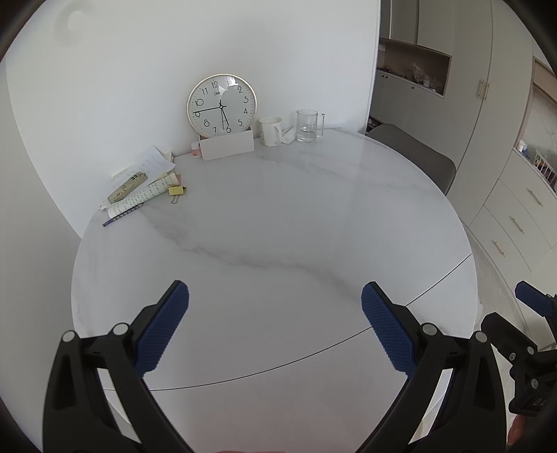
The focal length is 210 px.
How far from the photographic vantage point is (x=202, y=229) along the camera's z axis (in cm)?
50.6

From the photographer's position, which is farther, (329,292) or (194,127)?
(194,127)

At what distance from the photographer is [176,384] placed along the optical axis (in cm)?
27.1

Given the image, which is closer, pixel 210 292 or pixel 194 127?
pixel 210 292

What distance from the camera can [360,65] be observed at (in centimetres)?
71.1

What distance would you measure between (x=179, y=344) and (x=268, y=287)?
20.7 centimetres

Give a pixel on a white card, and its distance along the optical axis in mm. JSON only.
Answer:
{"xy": [228, 147], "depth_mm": 710}

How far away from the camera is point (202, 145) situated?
2.214 feet

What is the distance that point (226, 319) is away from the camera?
1.180 feet

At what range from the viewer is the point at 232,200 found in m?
0.574

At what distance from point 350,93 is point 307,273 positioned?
0.864 metres

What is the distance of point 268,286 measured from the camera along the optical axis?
1.329ft

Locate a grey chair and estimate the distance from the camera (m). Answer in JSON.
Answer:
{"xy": [418, 157], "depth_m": 0.704}

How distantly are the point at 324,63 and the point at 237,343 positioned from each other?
0.974 metres

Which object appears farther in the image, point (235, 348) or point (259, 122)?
point (259, 122)

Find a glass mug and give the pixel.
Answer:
(308, 125)

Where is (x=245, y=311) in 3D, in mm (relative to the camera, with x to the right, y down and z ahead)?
(-52, 154, 372)

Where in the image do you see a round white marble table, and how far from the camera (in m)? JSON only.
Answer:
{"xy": [279, 244], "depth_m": 0.473}

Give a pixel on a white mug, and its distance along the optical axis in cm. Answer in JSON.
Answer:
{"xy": [271, 131], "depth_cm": 72.5}

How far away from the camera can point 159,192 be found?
0.596 meters

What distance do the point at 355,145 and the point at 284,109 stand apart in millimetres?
328

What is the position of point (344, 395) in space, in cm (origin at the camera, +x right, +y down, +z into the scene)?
(11.7, 27.8, 25.8)

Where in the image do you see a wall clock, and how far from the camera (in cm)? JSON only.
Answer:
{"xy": [222, 105], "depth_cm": 66.0}
